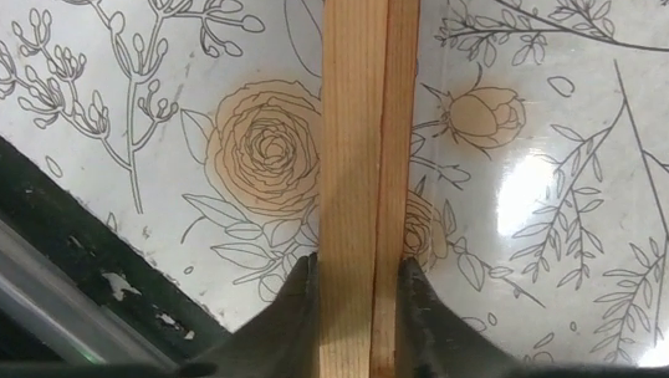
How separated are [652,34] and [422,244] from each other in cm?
7.7

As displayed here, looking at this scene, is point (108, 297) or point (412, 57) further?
point (108, 297)

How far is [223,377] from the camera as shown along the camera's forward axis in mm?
70

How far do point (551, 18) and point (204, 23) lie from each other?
3.45 inches

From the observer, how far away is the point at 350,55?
0.122 m

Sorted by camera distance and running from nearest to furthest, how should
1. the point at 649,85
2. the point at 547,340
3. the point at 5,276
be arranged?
the point at 649,85 → the point at 547,340 → the point at 5,276

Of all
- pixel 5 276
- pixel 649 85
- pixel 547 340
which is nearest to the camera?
pixel 649 85

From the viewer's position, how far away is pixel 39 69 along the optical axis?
0.156 m

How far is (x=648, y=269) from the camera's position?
0.140m

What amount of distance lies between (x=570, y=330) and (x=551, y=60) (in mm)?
76

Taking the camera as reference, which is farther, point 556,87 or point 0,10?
point 0,10

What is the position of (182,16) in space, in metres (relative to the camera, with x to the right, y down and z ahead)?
(-0.040, -0.045, 0.144)

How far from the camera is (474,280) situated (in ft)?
0.491

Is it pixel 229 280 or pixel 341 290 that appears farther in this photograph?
pixel 229 280

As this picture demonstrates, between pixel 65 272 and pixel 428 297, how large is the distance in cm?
14.0

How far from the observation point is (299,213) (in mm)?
153

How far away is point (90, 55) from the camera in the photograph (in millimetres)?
152

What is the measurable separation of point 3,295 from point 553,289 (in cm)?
17.4

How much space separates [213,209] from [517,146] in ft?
0.284

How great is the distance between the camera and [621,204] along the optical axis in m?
0.137

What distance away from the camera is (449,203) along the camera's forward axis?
145mm

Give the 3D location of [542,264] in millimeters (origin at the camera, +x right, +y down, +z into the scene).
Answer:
(58, 21, 145)

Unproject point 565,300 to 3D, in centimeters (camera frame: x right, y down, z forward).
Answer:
(6.5, 3.1, 14.6)
